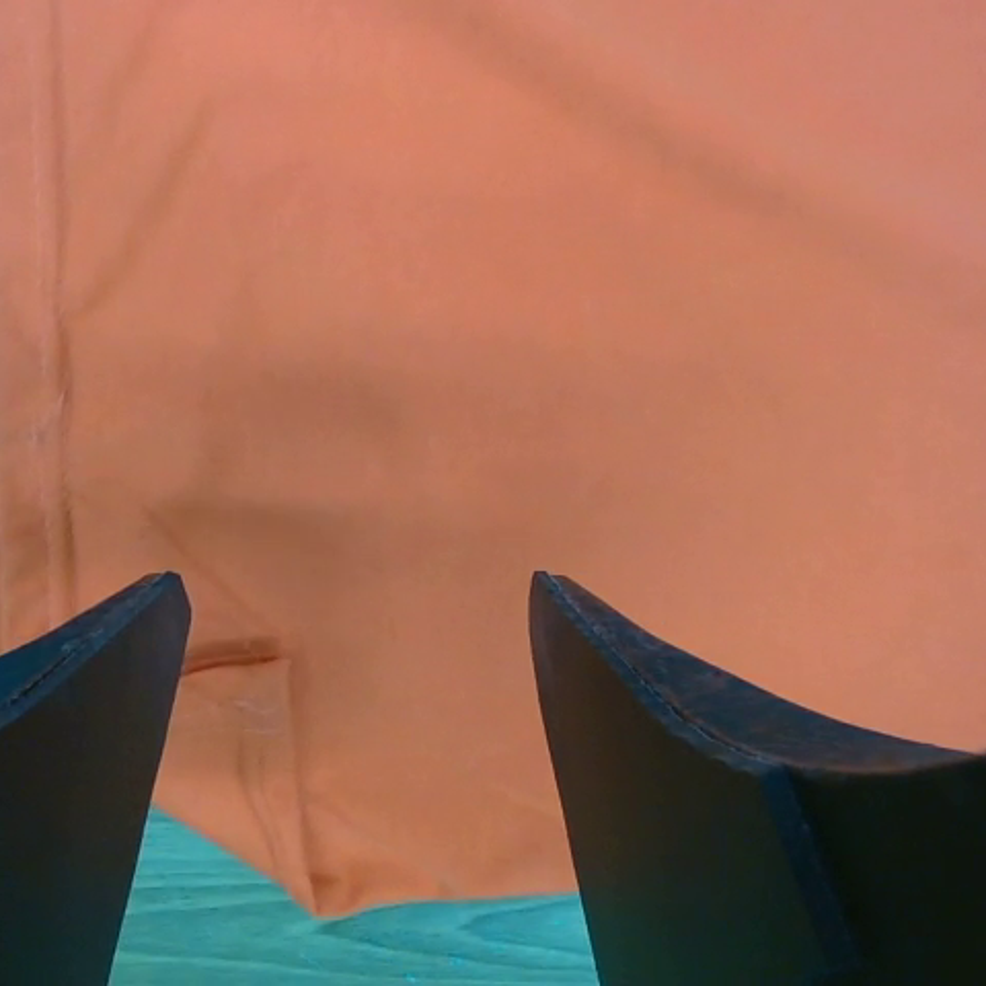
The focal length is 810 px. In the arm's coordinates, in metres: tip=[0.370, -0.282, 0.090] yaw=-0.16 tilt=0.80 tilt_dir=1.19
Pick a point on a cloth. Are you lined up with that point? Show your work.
Cloth: pixel (397, 307)
Spot straight below the gripper: (309, 535)
Error right in the image ≈ 0.025 m
Error up in the image ≈ 0.061 m
Image right, in the arm's axes = (cos(yaw), sin(yaw)) = (cos(-0.16), sin(-0.16)) = (0.987, -0.159)
Image up, in the arm's axes = (-sin(yaw), cos(yaw)) = (0.159, 0.987)
Move = error right · image right + error up · image up = 0.025 · (0.987, -0.159) + 0.061 · (0.159, 0.987) = (0.034, 0.056) m
Target = tip + move = (0.370, -0.282) + (0.034, 0.056) = (0.404, -0.226) m
Length of the move = √(0.034² + 0.056²) = 0.066 m
Lined up (within 0.02 m)? 0.066 ≥ 0.02, so no
